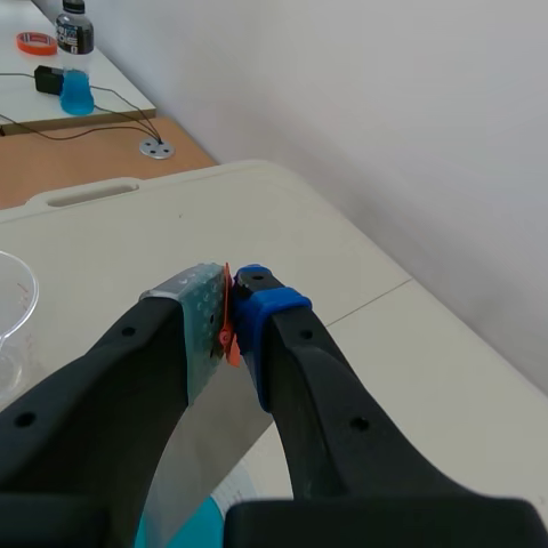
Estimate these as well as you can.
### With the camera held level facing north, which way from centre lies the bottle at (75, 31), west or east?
west

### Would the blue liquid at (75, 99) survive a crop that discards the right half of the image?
yes

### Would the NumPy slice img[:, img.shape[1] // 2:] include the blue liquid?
no

